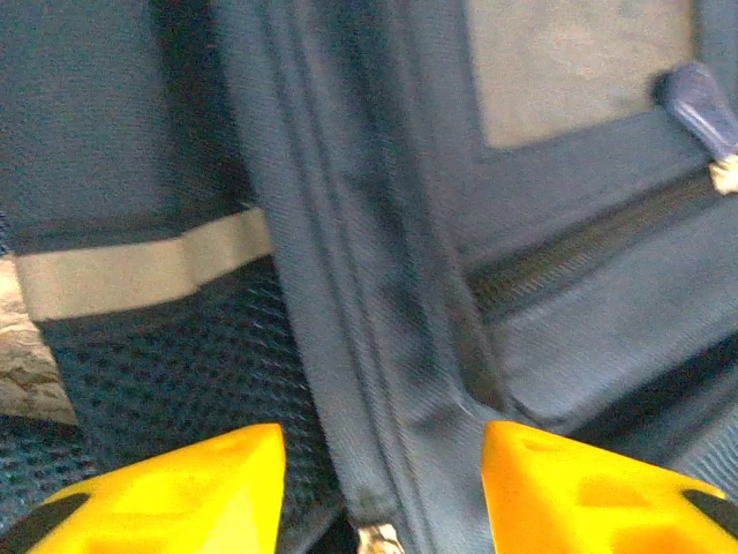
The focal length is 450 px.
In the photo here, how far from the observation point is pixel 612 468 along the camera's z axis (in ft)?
0.228

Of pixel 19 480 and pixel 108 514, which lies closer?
pixel 108 514

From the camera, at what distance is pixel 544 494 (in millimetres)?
62

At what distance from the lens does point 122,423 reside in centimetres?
8.8

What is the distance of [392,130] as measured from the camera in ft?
0.298

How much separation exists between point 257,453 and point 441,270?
0.051m

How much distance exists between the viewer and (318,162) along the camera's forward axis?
8.7cm

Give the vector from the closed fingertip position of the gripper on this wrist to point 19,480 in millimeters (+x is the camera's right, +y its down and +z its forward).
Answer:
(-85, 13, 12)

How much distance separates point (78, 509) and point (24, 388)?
0.068m

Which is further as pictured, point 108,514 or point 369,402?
point 369,402

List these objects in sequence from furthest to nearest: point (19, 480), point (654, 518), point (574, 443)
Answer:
point (19, 480) → point (574, 443) → point (654, 518)

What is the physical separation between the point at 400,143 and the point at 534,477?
0.211ft

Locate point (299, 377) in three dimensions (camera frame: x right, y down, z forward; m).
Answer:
(-0.019, 0.025, 0.111)

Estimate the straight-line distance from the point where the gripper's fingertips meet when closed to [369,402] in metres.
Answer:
0.010

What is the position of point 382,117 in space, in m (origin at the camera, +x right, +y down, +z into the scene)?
(0.002, -0.032, 0.090)

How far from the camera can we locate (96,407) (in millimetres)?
86

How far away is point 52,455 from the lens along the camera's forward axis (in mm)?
108

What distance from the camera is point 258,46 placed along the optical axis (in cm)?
8.1

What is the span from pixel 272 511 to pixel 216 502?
0.030 m

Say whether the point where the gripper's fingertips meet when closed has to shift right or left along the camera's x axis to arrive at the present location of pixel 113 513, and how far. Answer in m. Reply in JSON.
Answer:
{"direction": "left", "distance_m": 0.036}

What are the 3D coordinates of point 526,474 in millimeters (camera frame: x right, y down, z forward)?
(23, 30, 69)

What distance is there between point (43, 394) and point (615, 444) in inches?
5.96

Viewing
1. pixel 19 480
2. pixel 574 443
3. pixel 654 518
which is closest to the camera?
pixel 654 518

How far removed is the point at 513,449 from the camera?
0.250ft
